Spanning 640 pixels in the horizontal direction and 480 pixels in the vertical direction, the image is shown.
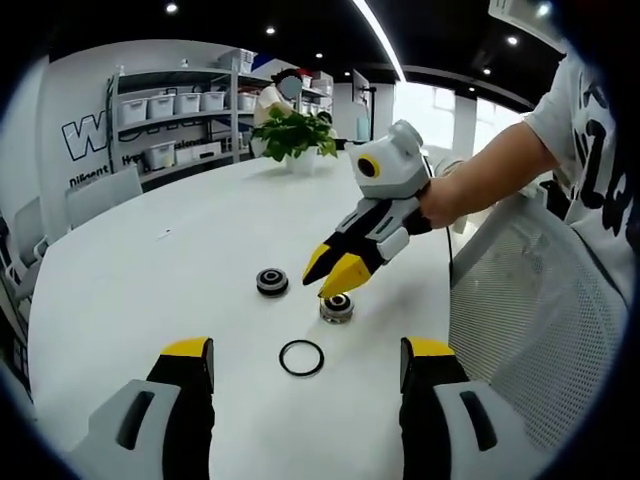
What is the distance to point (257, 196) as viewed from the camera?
628mm

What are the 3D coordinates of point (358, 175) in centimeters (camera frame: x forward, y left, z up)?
(22.3, -4.7, 7.6)

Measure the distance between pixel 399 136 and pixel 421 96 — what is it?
5.94 m

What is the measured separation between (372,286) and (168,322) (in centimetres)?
28.9

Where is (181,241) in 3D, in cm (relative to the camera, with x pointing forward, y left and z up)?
(38.8, 28.7, 0.6)

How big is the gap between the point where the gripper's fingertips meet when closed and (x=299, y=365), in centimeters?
10.0

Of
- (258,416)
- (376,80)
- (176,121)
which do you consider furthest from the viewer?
(376,80)

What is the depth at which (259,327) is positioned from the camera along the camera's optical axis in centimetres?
22.8

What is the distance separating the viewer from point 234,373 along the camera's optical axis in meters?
0.17

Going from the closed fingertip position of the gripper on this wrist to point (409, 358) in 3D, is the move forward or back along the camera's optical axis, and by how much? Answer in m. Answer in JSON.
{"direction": "back", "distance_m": 0.033}

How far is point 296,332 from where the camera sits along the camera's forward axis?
8.88 inches

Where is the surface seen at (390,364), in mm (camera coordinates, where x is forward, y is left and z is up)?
(188, -78, -127)

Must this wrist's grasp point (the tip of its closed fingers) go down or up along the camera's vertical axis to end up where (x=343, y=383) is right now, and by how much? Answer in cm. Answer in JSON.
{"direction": "down", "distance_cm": 7.7}

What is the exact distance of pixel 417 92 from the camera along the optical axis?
3984 millimetres

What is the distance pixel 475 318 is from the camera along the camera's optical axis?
0.22m

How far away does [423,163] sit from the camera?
0.628 feet

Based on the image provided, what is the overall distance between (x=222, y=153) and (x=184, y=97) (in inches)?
35.09

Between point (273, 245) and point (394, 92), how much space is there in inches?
235.80

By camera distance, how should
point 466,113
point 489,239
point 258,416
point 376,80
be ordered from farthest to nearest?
point 376,80, point 466,113, point 489,239, point 258,416

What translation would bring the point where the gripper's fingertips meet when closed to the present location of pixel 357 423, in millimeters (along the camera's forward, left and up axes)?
(19, -33, -100)

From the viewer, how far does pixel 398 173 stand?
186mm

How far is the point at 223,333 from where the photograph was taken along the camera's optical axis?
0.22m

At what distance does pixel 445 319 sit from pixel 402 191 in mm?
181

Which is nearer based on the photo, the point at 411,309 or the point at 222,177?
the point at 411,309

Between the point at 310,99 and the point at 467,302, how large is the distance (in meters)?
4.85

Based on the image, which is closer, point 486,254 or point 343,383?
point 343,383

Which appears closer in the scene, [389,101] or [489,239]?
[489,239]
